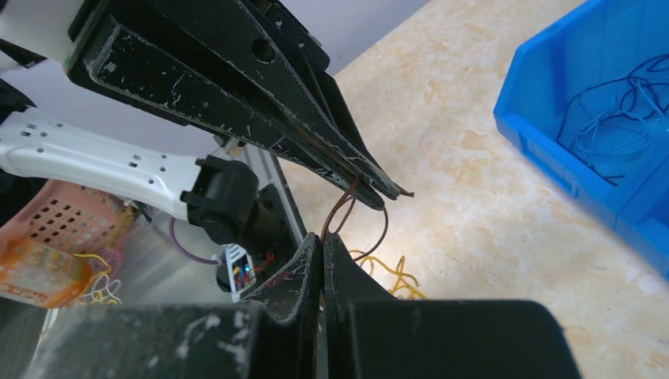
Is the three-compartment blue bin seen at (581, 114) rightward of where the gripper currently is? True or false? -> True
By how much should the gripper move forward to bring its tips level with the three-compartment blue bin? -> 21.0 centimeters more.
